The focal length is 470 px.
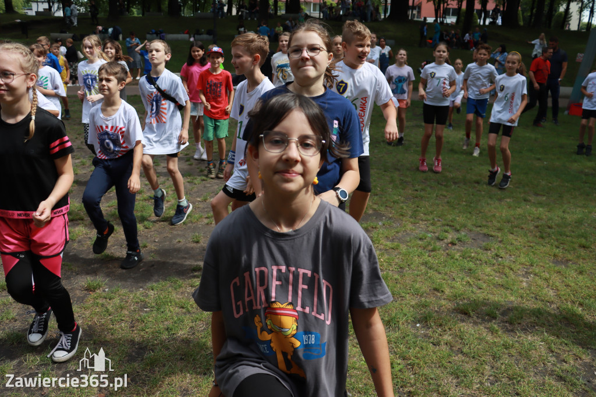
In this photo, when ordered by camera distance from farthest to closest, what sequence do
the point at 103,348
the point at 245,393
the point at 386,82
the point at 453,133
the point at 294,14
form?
1. the point at 294,14
2. the point at 453,133
3. the point at 386,82
4. the point at 103,348
5. the point at 245,393

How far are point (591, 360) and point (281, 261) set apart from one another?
10.4 ft

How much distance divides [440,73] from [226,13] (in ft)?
160

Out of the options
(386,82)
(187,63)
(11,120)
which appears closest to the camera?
(11,120)

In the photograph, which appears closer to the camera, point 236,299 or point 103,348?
point 236,299

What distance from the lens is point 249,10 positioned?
140 ft

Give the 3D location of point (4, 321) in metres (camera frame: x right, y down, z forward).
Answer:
(-2.48, 1.04, 3.98)

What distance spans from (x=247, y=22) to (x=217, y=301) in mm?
41943

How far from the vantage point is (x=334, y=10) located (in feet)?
157

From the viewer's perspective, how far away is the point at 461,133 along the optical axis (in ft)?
43.9

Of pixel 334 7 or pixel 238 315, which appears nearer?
pixel 238 315

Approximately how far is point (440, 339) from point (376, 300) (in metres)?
2.28

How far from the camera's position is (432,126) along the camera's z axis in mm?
9203

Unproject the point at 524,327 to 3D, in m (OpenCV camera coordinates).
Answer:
(1.96, 1.12, 4.07)

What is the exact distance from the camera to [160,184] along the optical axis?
8.04 metres

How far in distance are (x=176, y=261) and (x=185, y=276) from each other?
1.42 feet

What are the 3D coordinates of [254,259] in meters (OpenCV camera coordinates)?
(-0.17, 0.24, 1.80)

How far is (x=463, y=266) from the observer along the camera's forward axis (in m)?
5.24

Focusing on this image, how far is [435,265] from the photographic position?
5230 mm

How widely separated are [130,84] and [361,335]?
21920 mm

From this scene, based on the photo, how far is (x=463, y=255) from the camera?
5.54m

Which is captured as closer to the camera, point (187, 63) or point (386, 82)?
point (386, 82)

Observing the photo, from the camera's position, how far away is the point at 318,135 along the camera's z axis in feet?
5.89
